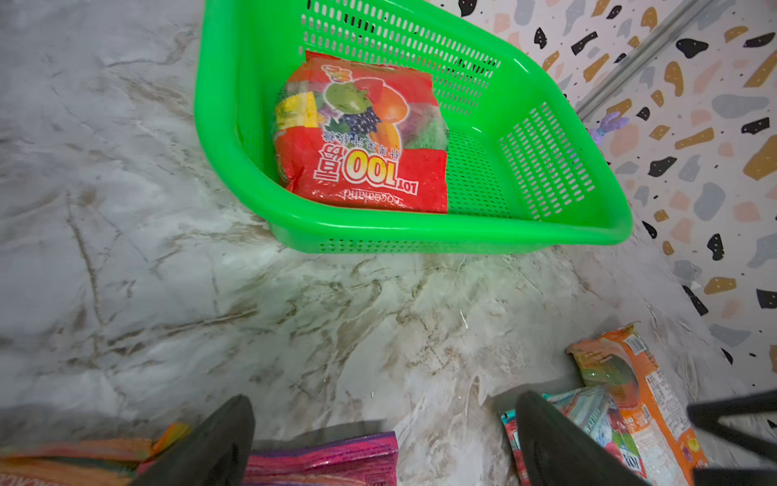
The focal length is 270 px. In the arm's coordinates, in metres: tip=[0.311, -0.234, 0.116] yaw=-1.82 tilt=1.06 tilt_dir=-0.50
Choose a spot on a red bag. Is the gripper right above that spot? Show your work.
Red bag: pixel (362, 130)
Spot straight below the gripper: (319, 417)
Offset right in the image ≈ -0.003 m
Offset up in the image ≈ 0.179 m
Image right, in the arm's axes = (cos(yaw), sin(yaw)) = (cos(-1.82), sin(-1.82)) = (-0.247, -0.969)
Image up, in the arm's axes = (-sin(yaw), cos(yaw)) = (0.969, -0.247)
Move = offset right × image right + offset up × image up = -0.003 × (-0.247, -0.969) + 0.179 × (0.969, -0.247) = (0.174, -0.041) m
Target = tip + move = (0.311, -0.234) + (0.174, -0.041) = (0.485, -0.275) m
Distance to move = √(0.174² + (-0.041)²) = 0.179 m
Lined up (within 0.02 m)? 0.179 ≥ 0.02, so no
